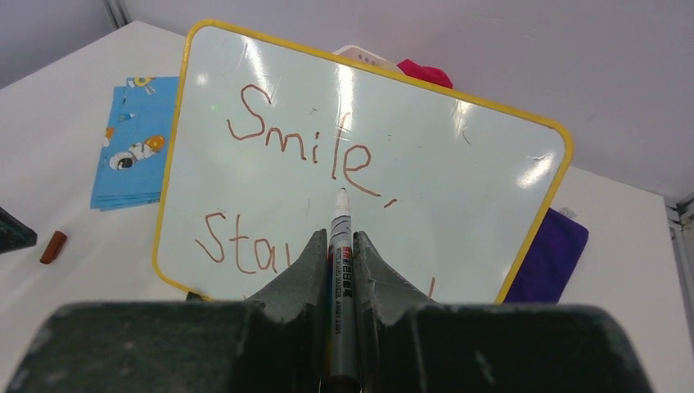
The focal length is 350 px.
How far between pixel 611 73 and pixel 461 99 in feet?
1.256

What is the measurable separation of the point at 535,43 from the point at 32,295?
0.732 meters

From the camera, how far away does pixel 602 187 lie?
1.903 feet

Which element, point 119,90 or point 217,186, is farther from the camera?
point 119,90

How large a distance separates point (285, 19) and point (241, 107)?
412 mm

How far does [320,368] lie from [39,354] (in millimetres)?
70

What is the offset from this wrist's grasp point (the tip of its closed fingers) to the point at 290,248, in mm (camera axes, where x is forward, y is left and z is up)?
(195, 52, -33)

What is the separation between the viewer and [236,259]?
362 millimetres

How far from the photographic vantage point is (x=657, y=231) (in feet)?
1.736

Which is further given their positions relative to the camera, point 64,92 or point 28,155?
point 64,92

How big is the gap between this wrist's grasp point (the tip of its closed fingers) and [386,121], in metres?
0.173

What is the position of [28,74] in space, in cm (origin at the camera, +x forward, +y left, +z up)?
(68.6, 61.9, 24.2)

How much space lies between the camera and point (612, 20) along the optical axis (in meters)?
0.465

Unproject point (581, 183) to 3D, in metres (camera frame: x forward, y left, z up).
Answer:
(0.581, -0.391, 0.023)

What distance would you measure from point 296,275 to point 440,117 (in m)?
0.230

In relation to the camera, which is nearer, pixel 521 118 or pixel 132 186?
pixel 521 118

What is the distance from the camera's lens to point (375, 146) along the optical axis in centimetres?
30.4

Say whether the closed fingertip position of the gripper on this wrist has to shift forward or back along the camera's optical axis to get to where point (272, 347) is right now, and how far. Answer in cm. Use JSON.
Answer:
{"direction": "back", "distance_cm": 10.3}

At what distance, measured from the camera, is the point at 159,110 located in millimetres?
594

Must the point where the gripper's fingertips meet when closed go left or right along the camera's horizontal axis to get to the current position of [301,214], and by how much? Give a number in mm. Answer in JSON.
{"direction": "left", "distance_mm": 39}

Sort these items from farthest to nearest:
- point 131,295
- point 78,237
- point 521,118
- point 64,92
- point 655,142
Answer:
point 64,92 → point 655,142 → point 78,237 → point 131,295 → point 521,118

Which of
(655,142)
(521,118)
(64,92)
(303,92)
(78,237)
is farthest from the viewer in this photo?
(64,92)

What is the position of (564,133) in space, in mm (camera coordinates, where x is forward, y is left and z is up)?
(269, -168, 50)

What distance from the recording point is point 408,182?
0.999 feet

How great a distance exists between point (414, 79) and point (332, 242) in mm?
194

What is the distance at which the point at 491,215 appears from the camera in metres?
0.294

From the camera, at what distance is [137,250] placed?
0.443 metres
